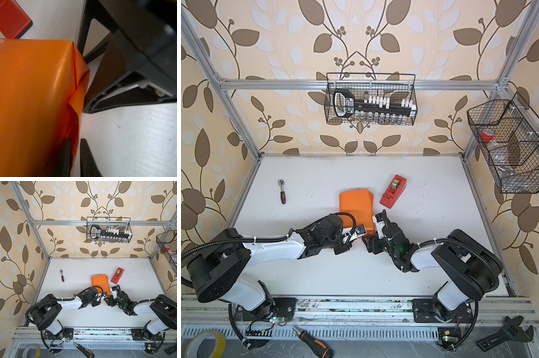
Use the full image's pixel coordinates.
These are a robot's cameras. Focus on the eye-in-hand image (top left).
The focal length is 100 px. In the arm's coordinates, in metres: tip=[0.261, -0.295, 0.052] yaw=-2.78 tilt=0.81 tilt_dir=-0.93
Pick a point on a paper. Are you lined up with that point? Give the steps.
Paper: pixel (3, 91)
Where the gripper would land, going straight down: (74, 145)
Gap right in the picture ≈ -0.052 m
Gap up in the picture ≈ 0.043 m
Picture right, in the arm's axes = (cos(yaw), sin(yaw)) = (cos(-2.78), sin(-2.78)) = (-0.935, -0.354)
Picture up, in the arm's axes = (-sin(yaw), cos(yaw)) = (0.354, -0.935)
Move = gap right * picture right + gap up * picture up = -0.052 * (-0.935, -0.354) + 0.043 * (0.354, -0.935) = (0.064, -0.022) m
Target = tip + move = (0.261, -0.295) + (0.064, -0.022) = (0.325, -0.317) m
Distance to move = sqrt(0.064^2 + (-0.022)^2) = 0.068 m
Lined up (within 0.02 m)? 0.068 >= 0.02, so no
